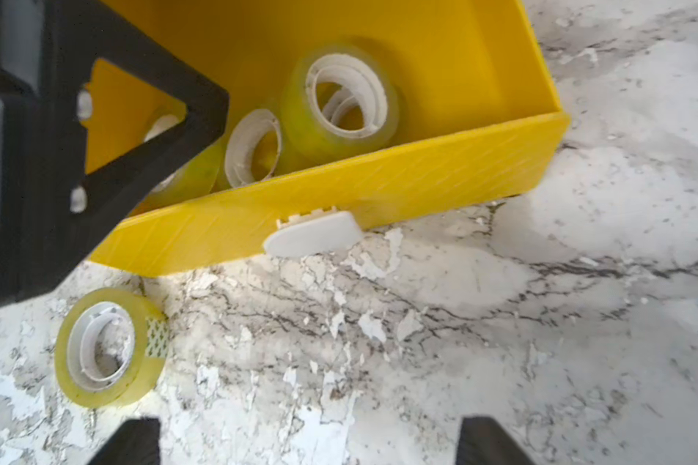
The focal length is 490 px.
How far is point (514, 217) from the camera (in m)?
0.204
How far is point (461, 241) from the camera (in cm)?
20.7
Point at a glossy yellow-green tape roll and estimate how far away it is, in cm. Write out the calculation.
Pixel: (111, 343)
Edges: (58, 333), (162, 368)
Apparent size = √((162 - 58)² + (368 - 333)²) = 110 px
Actual size ≈ 5.1 cm
Depth = focal length · actual size / apparent size = 490 · 5.1 / 110 = 22.7 cm
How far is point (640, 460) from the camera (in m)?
0.166
